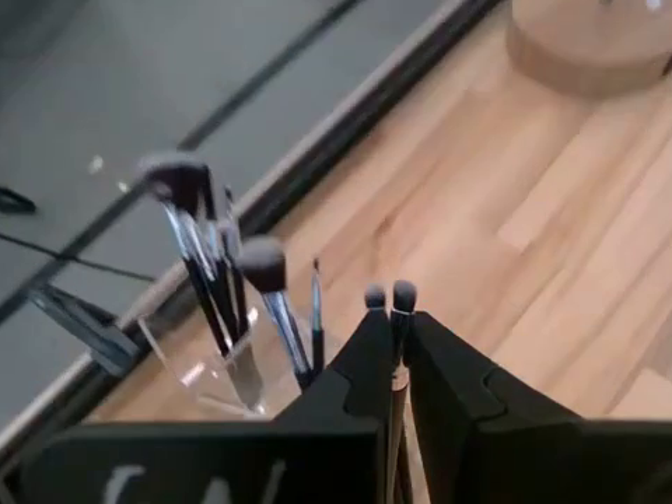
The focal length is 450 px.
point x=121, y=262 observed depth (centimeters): 140.4
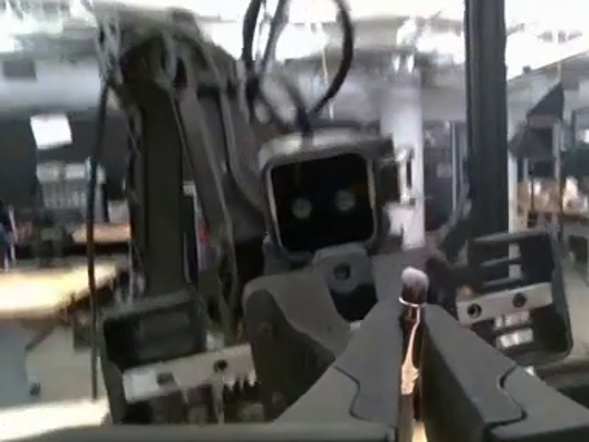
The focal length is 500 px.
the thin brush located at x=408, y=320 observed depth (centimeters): 9.3
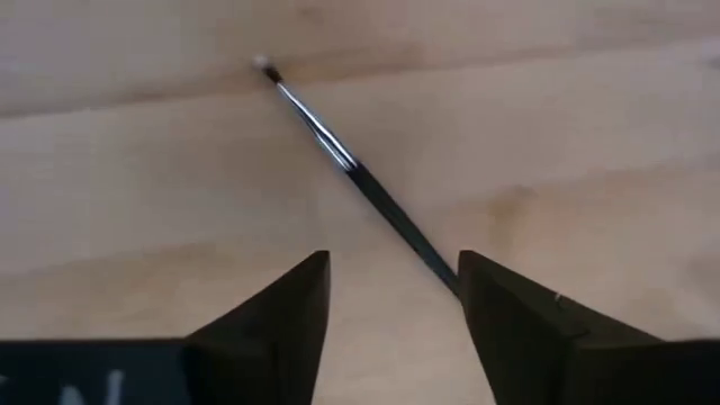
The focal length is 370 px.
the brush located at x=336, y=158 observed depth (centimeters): 12.3
